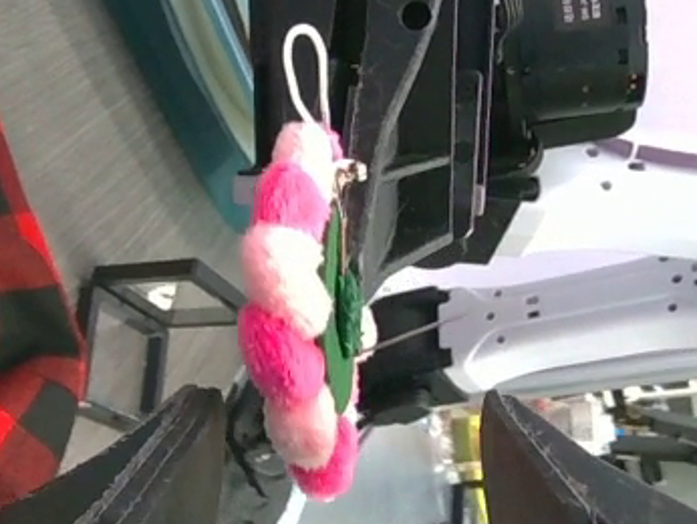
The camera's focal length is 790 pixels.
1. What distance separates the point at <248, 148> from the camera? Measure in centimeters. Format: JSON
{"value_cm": 53.9}
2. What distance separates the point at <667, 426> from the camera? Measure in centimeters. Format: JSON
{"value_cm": 152.8}
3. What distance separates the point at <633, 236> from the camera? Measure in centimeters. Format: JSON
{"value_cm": 39.7}
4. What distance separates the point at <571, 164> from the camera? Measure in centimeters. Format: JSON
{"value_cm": 37.5}
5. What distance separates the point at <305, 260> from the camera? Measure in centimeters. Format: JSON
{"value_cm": 13.6}
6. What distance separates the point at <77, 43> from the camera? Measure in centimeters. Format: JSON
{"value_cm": 47.4}
